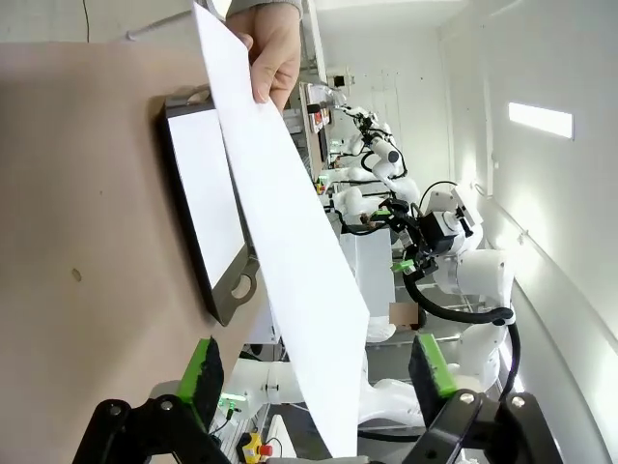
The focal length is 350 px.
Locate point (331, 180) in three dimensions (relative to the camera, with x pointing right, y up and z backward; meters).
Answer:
(0.207, 0.461, -2.919)

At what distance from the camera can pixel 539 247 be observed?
267.9cm

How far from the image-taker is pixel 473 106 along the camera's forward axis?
3.882 meters

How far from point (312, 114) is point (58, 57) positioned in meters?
1.811

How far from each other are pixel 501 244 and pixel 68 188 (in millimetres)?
4082

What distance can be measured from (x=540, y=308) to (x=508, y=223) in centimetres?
105.2

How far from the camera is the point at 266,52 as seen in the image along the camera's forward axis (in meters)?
0.260

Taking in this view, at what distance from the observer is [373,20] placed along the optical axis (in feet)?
13.372

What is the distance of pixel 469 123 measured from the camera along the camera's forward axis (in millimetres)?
4118

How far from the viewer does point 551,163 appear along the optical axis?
2325 mm

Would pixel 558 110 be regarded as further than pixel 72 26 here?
Yes

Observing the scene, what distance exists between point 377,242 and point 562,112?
177.0cm

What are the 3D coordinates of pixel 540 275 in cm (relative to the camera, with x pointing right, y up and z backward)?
(212.6, -36.5, -267.4)

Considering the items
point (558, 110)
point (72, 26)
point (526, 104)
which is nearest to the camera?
point (72, 26)

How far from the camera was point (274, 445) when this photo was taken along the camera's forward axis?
3.560 ft

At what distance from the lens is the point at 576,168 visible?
1964mm

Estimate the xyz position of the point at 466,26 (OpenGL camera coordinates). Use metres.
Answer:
(1.951, 2.542, -3.413)

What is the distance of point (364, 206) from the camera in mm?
2247

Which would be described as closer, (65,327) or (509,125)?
(65,327)

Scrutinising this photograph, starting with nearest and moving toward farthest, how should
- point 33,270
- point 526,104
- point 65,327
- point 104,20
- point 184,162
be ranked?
1. point 33,270
2. point 65,327
3. point 184,162
4. point 104,20
5. point 526,104

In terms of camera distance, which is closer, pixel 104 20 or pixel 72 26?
pixel 72 26

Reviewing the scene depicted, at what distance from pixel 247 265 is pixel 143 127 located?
41.1cm

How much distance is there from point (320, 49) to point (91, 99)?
10.636 feet
